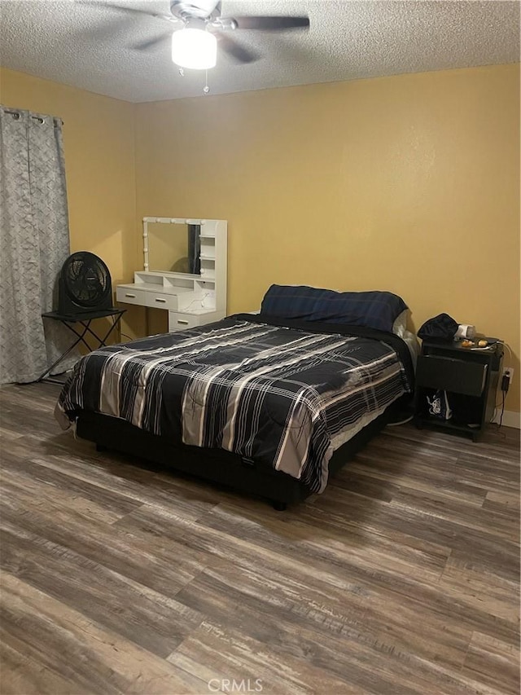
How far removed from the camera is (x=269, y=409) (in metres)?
2.52

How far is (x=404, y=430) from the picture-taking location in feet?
12.2

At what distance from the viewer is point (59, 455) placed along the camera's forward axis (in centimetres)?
315

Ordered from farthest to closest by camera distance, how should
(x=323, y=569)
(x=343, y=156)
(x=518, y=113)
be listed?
(x=343, y=156)
(x=518, y=113)
(x=323, y=569)

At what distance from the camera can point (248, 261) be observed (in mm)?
4781

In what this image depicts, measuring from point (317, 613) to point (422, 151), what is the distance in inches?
126

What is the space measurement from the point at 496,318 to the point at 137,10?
2936mm

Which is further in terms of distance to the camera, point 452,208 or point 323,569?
point 452,208

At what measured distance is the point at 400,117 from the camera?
153 inches

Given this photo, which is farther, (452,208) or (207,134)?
(207,134)

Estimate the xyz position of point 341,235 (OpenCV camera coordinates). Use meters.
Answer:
(0.65, -0.90, 4.27)

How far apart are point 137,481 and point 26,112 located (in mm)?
3060

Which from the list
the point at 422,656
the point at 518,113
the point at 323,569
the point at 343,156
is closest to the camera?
the point at 422,656

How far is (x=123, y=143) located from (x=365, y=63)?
2.52 m

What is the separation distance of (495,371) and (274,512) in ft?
6.13

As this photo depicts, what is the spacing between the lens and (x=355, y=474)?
3.02 meters

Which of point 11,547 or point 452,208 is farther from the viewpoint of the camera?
point 452,208

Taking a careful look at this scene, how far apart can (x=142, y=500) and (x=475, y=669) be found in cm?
163

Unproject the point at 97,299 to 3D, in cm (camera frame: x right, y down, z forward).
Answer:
(-141, -41, 461)

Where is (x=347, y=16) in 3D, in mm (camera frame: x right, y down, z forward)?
(460, -1752, 2830)

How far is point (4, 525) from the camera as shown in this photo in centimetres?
243

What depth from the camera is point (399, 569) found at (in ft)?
7.25

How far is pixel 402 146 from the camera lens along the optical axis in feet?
12.8
